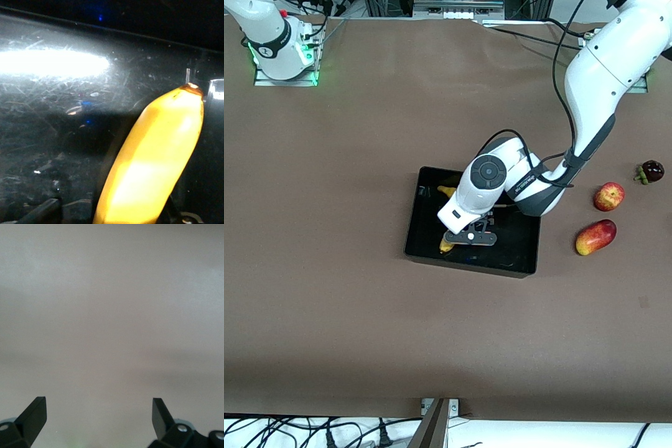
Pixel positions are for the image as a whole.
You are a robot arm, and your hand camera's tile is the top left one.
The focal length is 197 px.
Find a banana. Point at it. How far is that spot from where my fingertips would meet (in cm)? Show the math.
Where the fingertips would meet: at (109, 198), depth ≈ 16.4 cm
Banana: at (150, 162), depth ≈ 10.6 cm
Ahead = object depth − fingertip depth = 10.6 − 16.4 = -5.8 cm
Right of the fingertips ≈ 2.6 cm
Down from the fingertips ≈ -4.1 cm
Distance = √(ahead² + right² + down²) = √((-5.8)² + 2.6² + (-4.1)²) = 7.6 cm
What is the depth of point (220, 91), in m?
0.148
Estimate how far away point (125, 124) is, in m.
0.140
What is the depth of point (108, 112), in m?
0.137
